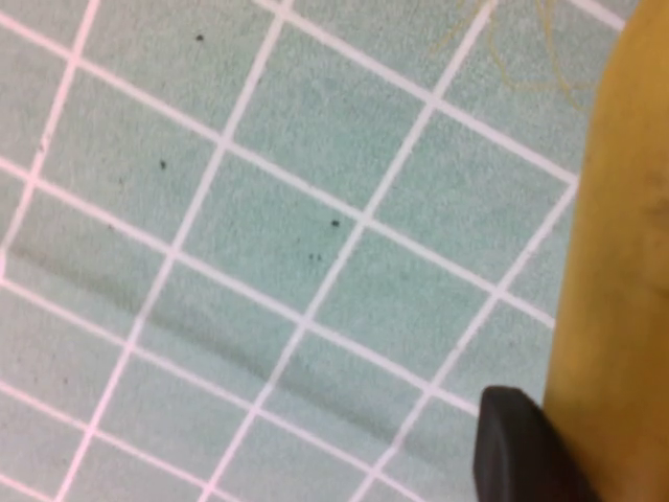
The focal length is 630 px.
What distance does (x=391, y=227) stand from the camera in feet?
0.638

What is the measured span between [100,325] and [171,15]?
10.3 centimetres

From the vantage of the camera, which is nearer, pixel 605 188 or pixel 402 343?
pixel 605 188

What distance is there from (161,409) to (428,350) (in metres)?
0.097

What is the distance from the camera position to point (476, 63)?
0.176 metres

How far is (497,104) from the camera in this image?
0.179m

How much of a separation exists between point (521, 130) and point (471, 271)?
1.76 inches

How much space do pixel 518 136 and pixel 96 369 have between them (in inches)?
6.26

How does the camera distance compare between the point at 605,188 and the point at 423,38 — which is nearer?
the point at 605,188

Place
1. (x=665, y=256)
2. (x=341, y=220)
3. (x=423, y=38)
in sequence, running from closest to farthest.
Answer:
1. (x=665, y=256)
2. (x=423, y=38)
3. (x=341, y=220)

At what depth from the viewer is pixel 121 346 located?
21.8 cm

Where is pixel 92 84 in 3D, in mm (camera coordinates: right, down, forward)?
(-70, -53, 187)

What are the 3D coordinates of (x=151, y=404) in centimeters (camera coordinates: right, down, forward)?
(-6.4, 4.9, 22.6)

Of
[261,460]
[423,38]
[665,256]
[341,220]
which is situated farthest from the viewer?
[261,460]

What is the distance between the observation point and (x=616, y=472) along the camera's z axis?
0.092m

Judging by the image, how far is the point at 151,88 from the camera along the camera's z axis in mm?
185

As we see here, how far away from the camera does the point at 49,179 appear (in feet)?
0.651

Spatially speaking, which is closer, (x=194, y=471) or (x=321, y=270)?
(x=321, y=270)

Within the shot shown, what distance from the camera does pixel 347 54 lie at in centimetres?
17.7

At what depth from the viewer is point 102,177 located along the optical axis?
0.644 feet

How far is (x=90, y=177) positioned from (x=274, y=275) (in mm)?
64

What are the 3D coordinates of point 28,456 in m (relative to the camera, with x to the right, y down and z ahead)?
(-0.114, 0.072, 0.240)

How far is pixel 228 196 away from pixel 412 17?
7.4 centimetres
